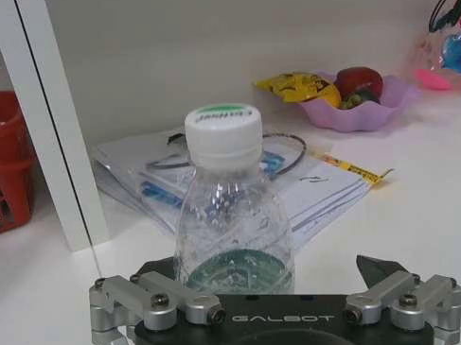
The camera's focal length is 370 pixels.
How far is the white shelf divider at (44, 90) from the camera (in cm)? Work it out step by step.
Real size ≈ 3.8 cm
Edge pixels: (18, 100), (67, 83)
Apparent size = √((67 - 18)² + (100 - 83)²) = 52 px
Depth = focal length · real size / apparent size = 370 · 3.8 / 52 = 27.0 cm
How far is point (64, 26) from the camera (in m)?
0.480
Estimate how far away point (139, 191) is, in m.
0.412
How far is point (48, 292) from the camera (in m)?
0.311
